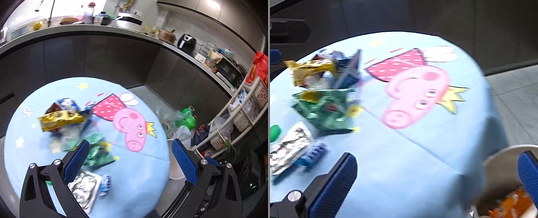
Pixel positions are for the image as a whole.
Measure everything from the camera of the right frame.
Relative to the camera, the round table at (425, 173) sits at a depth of 0.211m.
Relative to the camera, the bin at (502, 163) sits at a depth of 0.330m.
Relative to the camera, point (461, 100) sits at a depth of 0.285m.
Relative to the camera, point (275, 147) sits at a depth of 0.271m.
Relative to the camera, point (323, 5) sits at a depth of 0.809m.
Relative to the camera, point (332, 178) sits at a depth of 0.090m.
